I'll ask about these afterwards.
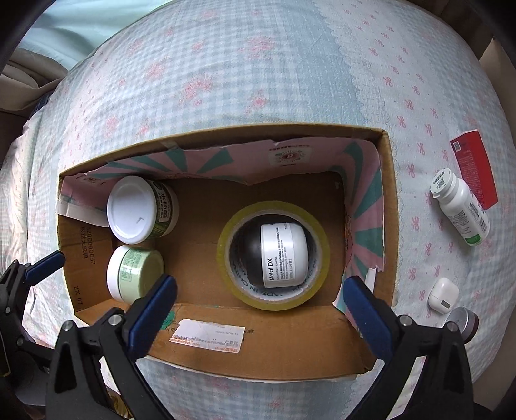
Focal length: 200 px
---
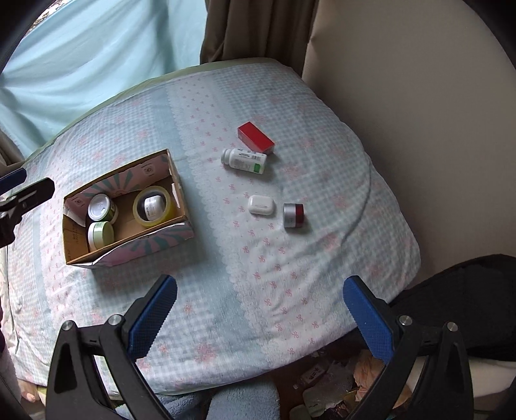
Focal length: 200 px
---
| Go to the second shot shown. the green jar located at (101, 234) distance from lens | 0.32m. |
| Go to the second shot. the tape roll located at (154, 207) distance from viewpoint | 0.37m. |
